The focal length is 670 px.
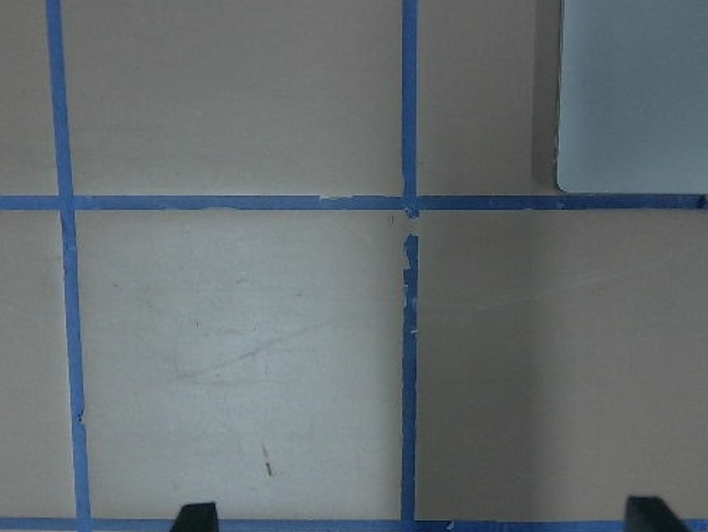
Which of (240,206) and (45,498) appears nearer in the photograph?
(240,206)

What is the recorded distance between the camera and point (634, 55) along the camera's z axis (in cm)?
44.4

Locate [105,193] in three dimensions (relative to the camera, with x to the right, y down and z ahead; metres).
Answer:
(-0.173, -0.051, 0.469)

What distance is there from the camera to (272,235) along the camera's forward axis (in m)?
0.470

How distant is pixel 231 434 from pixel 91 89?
0.262m

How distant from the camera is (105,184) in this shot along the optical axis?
1.537 ft

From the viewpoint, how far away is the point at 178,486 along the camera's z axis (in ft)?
1.621

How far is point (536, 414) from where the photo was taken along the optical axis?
0.481m

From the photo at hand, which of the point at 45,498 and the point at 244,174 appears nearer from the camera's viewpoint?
the point at 244,174

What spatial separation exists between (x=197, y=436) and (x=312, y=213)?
184 millimetres

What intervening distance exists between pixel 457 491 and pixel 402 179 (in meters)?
0.232

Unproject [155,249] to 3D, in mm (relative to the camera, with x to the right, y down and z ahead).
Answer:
(-140, -12, 473)

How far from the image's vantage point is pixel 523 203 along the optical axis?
463 millimetres

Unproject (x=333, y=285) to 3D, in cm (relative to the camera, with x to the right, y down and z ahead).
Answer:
(-1.4, 1.4, 47.3)

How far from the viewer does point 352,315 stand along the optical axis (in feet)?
1.560

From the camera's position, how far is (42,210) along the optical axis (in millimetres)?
472

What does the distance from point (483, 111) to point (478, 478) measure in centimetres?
26.4

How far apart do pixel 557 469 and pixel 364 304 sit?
7.42 inches

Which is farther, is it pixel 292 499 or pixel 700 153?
pixel 292 499

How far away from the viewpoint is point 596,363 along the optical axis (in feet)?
1.560

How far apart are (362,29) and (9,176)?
0.265m
